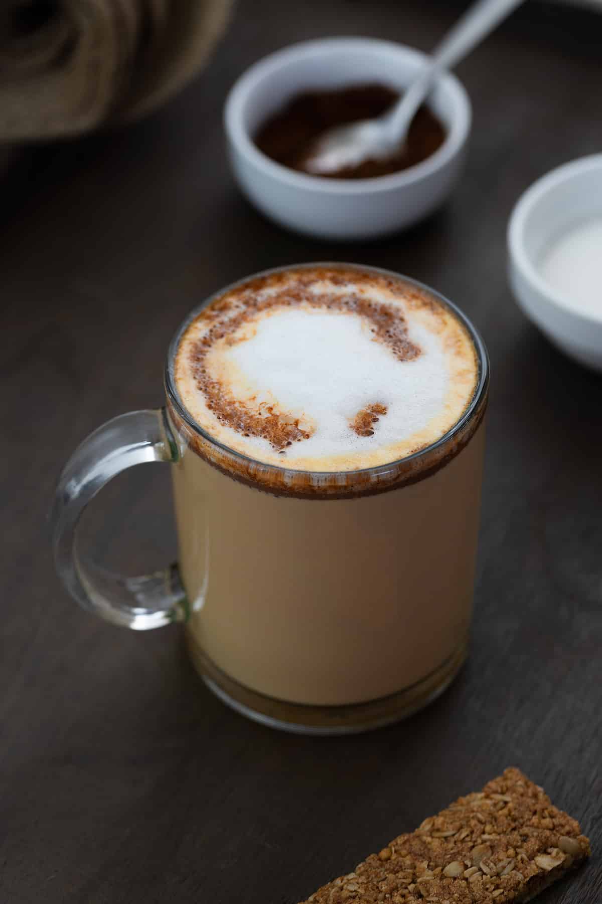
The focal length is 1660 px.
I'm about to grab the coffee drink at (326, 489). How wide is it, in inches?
3.0 inches
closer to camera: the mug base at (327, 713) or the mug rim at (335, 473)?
the mug rim
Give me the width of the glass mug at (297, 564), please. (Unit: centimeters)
10.7 centimeters
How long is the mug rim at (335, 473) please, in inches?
3.1 inches
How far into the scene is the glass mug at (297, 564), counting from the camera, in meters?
0.403 meters
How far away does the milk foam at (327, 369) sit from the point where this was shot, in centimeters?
41.0 centimeters
